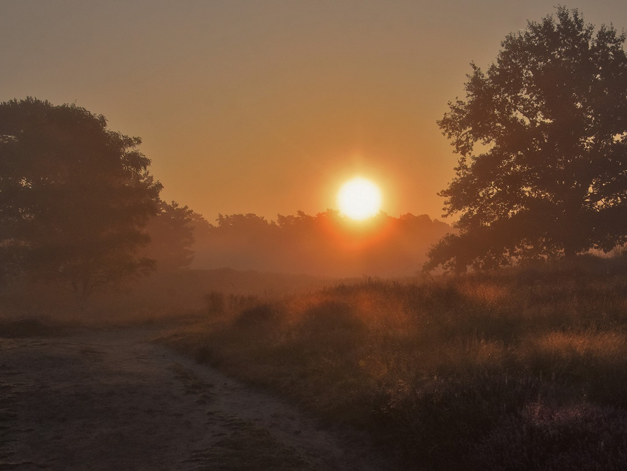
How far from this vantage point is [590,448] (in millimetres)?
4632

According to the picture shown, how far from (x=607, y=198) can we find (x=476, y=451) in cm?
2030

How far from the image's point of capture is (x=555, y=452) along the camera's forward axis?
4.84 meters

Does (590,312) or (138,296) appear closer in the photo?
(590,312)

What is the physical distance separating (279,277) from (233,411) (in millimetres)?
40627

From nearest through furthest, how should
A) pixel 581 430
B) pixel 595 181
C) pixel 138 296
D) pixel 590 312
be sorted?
pixel 581 430 → pixel 590 312 → pixel 595 181 → pixel 138 296

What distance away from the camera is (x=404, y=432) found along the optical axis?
259 inches

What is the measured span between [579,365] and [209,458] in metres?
5.74

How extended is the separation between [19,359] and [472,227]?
1962 centimetres

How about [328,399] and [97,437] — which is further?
[328,399]

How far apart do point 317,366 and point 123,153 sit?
2493 cm

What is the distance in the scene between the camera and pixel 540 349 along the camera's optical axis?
8.32 m

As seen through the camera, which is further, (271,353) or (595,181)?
(595,181)

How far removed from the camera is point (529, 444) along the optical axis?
498 centimetres

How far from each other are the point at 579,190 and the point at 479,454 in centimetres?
2014

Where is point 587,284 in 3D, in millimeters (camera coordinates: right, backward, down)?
(8404, -14823, 1512)

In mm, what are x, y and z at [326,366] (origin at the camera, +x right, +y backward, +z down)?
(285, -10225, 2759)

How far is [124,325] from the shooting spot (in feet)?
71.9

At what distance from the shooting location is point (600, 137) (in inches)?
871

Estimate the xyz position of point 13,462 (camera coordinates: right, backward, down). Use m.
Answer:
(-3.76, -6.11, 2.84)

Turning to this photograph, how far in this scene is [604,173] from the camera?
21.4 m

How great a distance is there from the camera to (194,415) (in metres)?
8.36

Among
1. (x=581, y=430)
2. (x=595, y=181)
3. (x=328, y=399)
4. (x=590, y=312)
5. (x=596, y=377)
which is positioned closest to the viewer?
(x=581, y=430)
